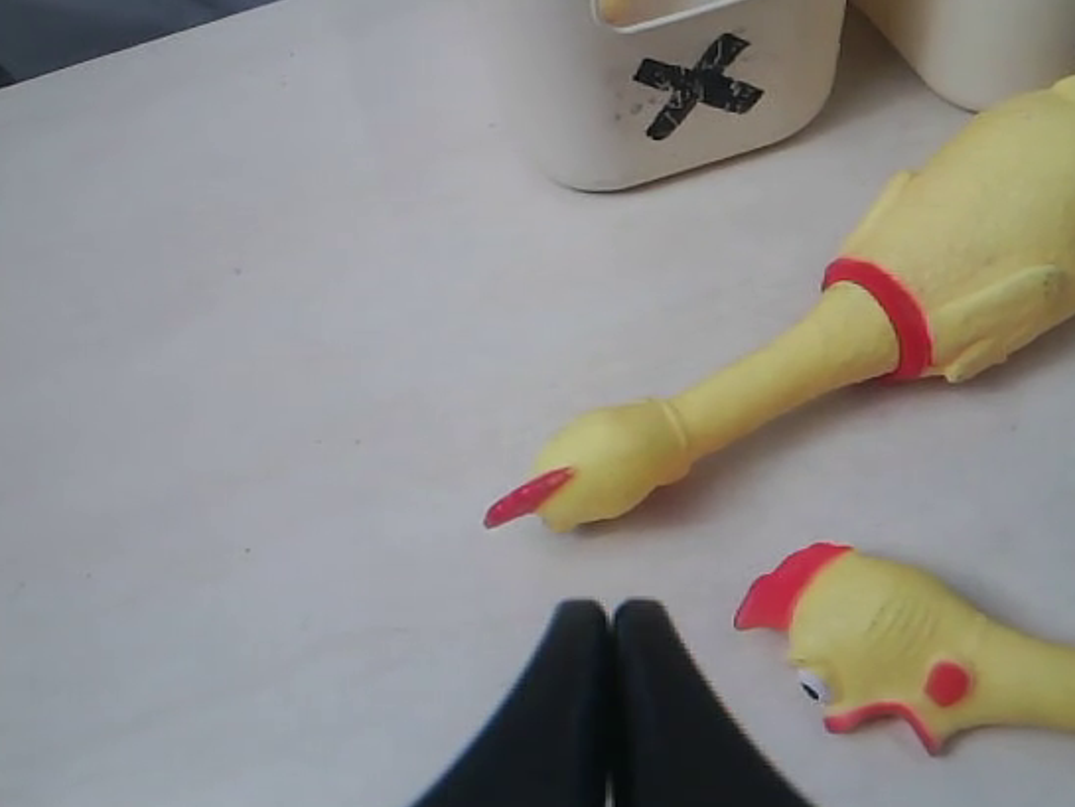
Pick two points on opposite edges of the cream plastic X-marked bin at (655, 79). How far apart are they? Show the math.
Real size ~ 15.4 cm
Edges: (498, 85), (831, 85)
Size in pixels = 831 - 498 = 333 px
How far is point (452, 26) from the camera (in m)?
0.554
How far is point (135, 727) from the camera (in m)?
0.356
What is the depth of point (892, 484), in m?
0.366
